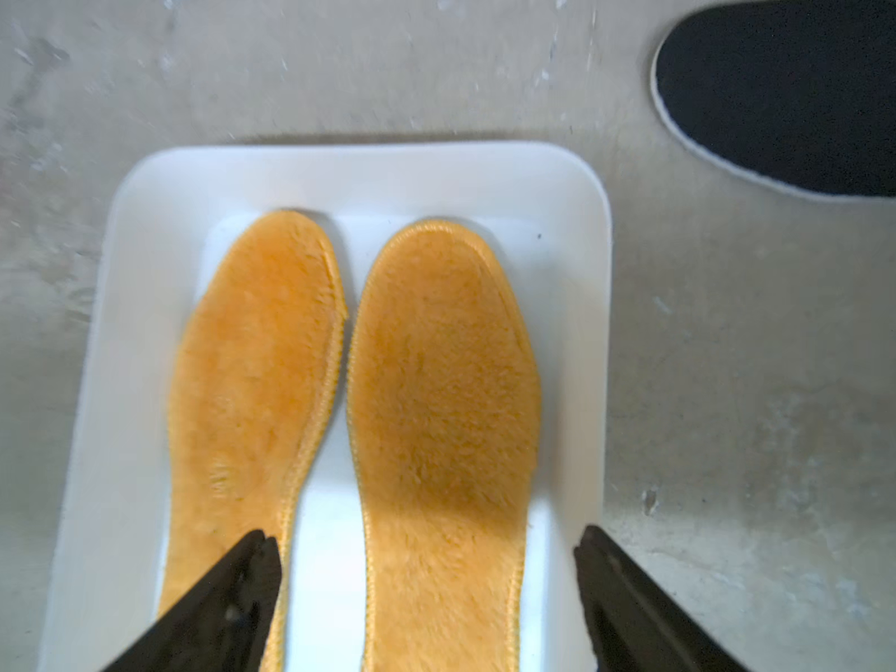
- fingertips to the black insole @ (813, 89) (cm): 22
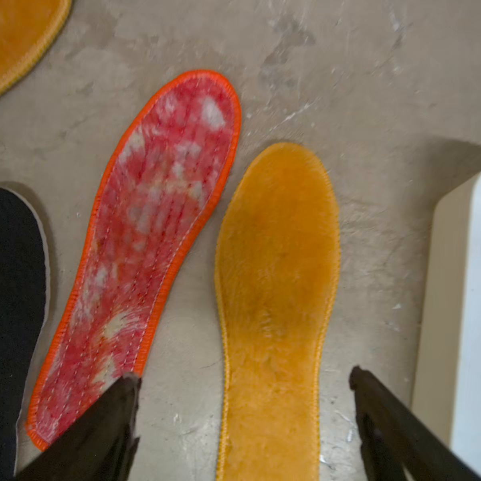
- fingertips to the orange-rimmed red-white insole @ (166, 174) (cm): 13
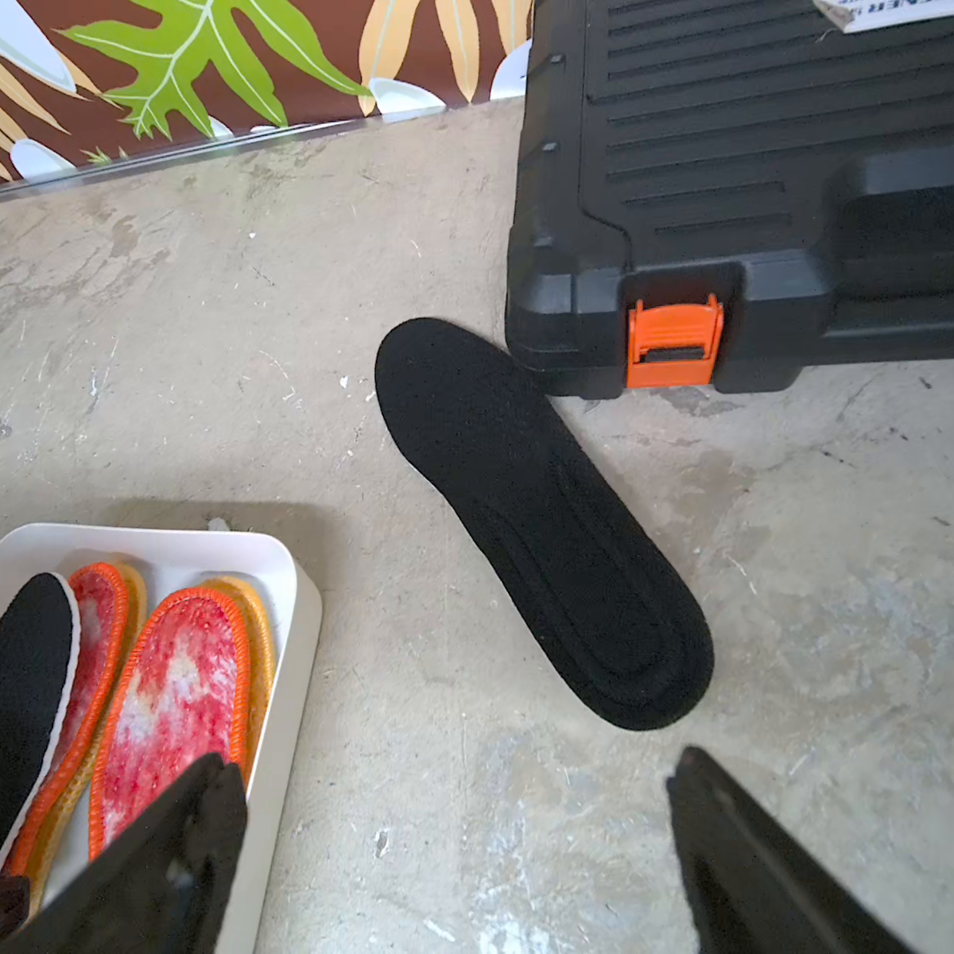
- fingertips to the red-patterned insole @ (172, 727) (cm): 20
